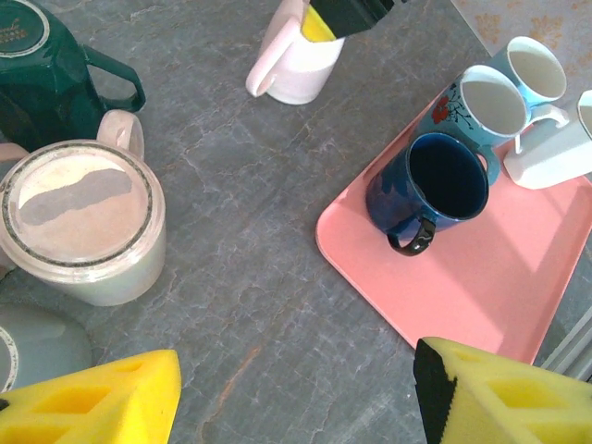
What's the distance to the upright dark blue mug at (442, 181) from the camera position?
The upright dark blue mug at (442, 181) appears at a camera distance of 15.0 in.
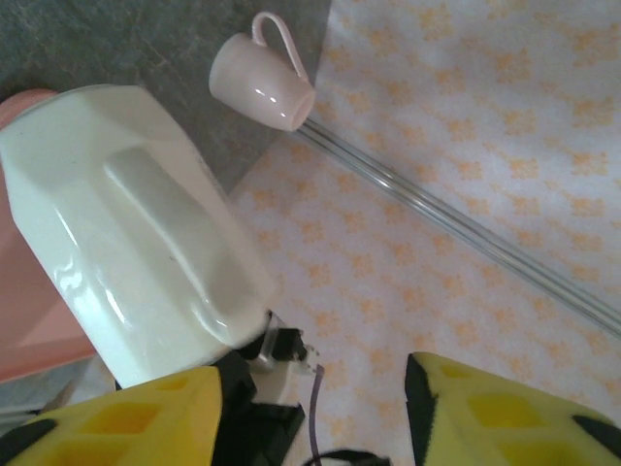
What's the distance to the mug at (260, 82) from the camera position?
The mug at (260, 82) appears at a camera distance of 16.0 in.
